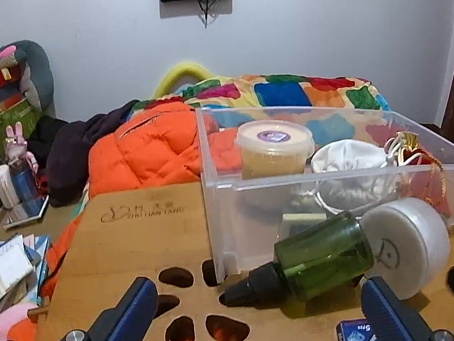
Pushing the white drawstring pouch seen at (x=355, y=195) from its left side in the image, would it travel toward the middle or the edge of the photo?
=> the edge
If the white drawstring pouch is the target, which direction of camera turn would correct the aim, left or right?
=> right
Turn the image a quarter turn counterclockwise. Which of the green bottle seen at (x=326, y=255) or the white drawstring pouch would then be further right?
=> the green bottle
